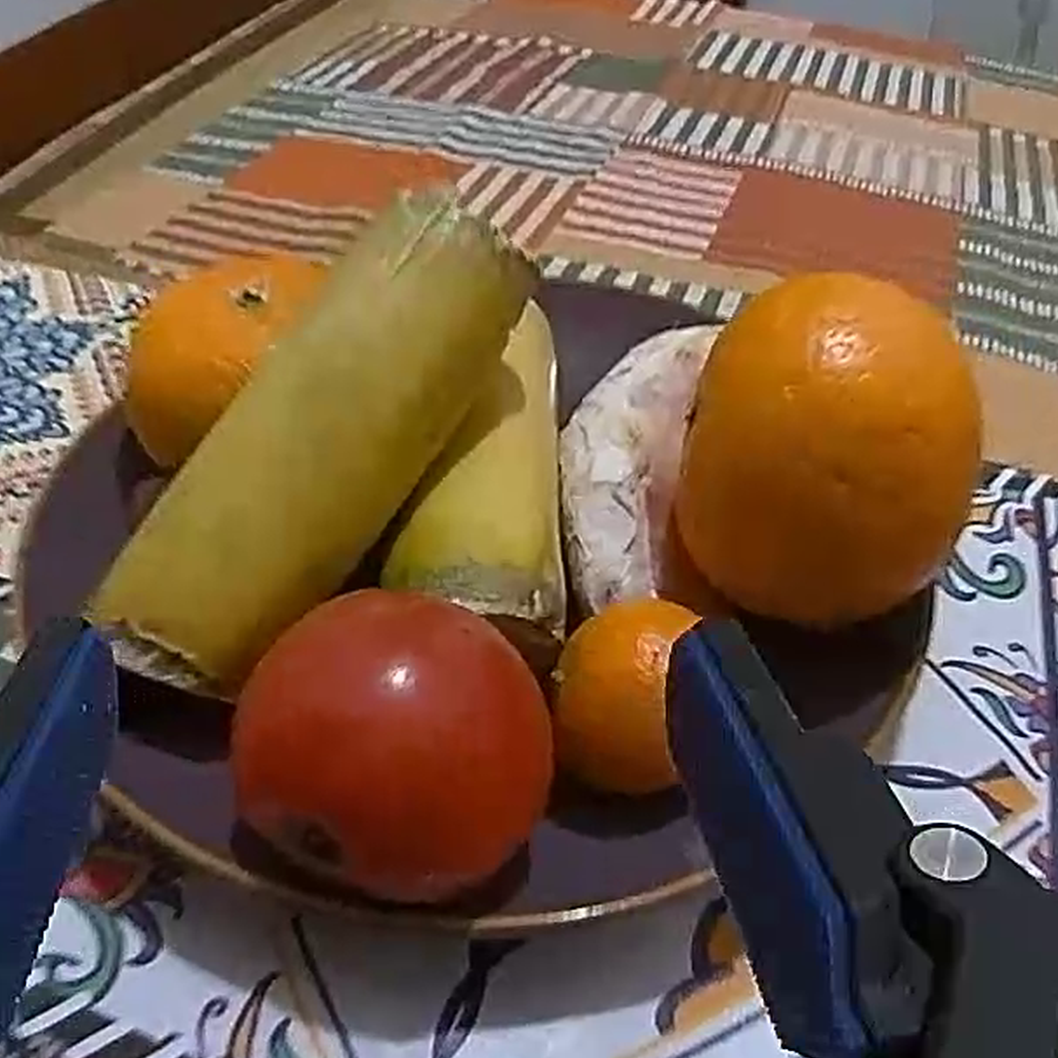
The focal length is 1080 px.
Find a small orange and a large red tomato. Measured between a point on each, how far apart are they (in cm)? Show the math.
Small orange: at (217, 319), depth ≈ 23.4 cm
Large red tomato: at (391, 736), depth ≈ 14.2 cm
Gap across the image ≈ 7.2 cm
Depth gap = 23.4 - 14.2 = 9.2 cm
Distance = sqrt(gap across the image^2 + depth gap^2) = sqrt(7.2^2 + 9.2^2) = 11.7 cm
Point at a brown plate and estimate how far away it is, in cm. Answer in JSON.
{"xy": [603, 854], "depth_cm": 16.2}
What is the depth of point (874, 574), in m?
0.171
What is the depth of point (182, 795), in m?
0.175
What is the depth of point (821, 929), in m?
0.069
